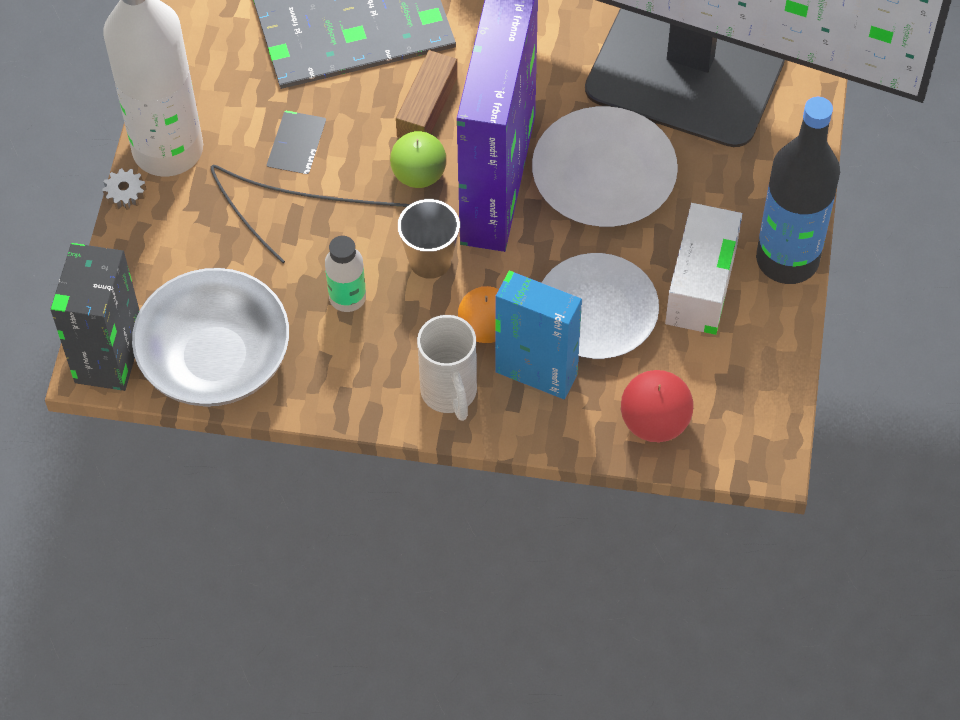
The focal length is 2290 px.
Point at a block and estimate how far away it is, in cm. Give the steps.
Pixel: (427, 94)
Edges: (410, 89), (443, 105)
Span in the image = √((443 − 410)² + (105 − 89)²) = 37 px
True span ≈ 4.5 cm
Depth = focal length × true span ÷ span in the image = 2290 × 4.5 ÷ 37 = 278.5 cm
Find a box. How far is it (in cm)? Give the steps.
Pixel: (537, 334)
Edges: (495, 319), (578, 351)
Span in the image = √((578 − 495)² + (351 − 319)²) = 89 px
True span ≈ 10.0 cm
Depth = focal length × true span ÷ span in the image = 2290 × 10.0 ÷ 89 = 257.3 cm
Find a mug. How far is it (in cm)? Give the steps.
Pixel: (447, 364)
Edges: (419, 368), (475, 367)
Span in the image = √((475 − 419)² + (368 − 367)²) = 56 px
True span ≈ 6.3 cm
Depth = focal length × true span ÷ span in the image = 2290 × 6.3 ÷ 56 = 257.6 cm
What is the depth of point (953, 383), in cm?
363.2
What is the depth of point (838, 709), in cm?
336.3
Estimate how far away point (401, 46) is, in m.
2.872
